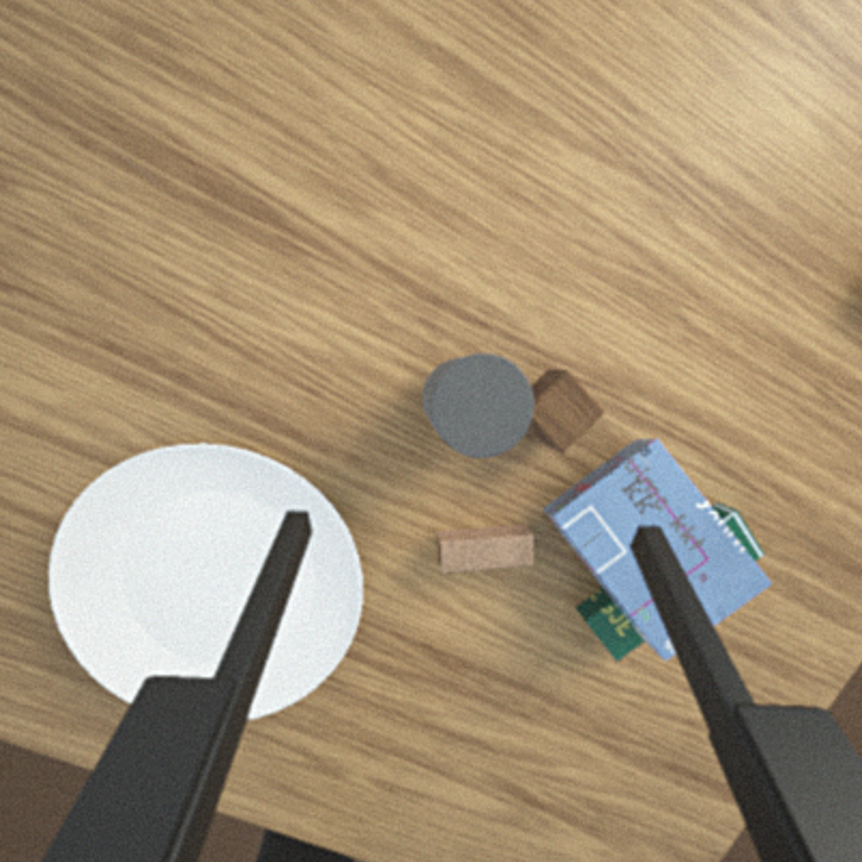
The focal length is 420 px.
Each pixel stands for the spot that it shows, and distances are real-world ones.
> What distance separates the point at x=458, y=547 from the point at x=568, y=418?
Approximately 9.5 cm.
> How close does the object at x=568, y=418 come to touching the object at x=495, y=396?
Approximately 0.7 cm.
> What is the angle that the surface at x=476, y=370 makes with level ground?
Approximately 0°.
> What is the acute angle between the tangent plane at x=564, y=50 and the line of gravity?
Approximately 90°.
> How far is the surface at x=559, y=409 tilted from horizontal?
Approximately 0°.
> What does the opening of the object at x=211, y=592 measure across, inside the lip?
Approximately 16.8 cm.
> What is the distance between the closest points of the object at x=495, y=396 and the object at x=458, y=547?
Approximately 5.9 cm.
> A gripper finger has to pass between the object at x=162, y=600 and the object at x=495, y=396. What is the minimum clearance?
Approximately 7.3 cm.
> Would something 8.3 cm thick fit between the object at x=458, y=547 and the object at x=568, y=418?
No.
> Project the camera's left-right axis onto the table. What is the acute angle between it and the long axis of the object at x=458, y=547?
Approximately 3°.
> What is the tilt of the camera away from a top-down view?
Approximately 9°.
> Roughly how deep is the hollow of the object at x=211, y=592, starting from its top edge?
Approximately 1.3 cm.
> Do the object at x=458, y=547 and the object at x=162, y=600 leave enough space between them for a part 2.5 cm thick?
Yes.
